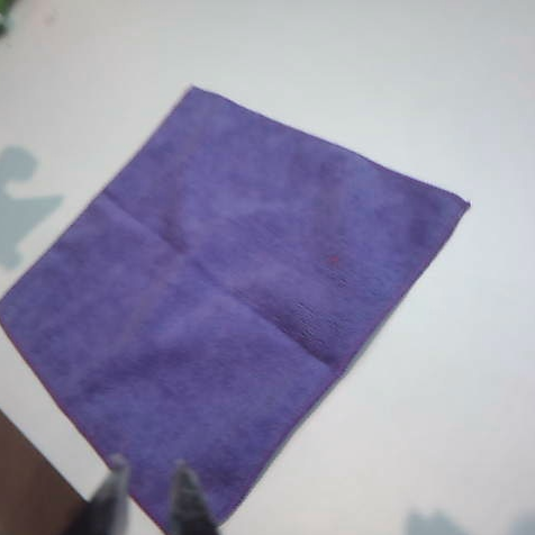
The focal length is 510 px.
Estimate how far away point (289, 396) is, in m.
0.329
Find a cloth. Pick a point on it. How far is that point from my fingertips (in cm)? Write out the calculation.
Where the fingertips would meet: at (153, 467), depth ≈ 9.6 cm
Cloth: at (220, 283), depth ≈ 39.1 cm
Forward = object depth - fingertip depth = 39.1 - 9.6 = 29.5 cm
Right of the fingertips ≈ 2.4 cm
Down from the fingertips ≈ -2.5 cm
Total distance = √(forward² + right² + down²) = √(29.5² + 2.4² + (-2.5)²) = 29.7 cm
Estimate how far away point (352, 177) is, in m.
0.405
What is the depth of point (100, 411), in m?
0.381
